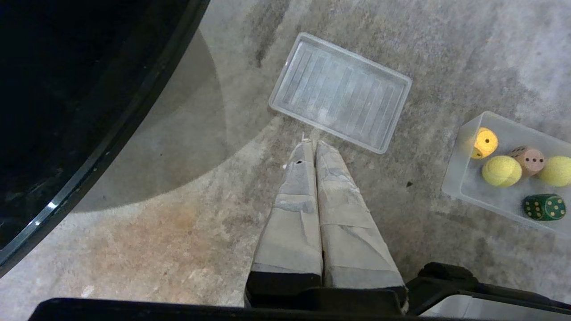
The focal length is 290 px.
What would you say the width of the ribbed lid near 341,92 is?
About 18.7 cm, judging by the image.

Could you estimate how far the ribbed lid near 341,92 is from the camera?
Approximately 63.4 cm.

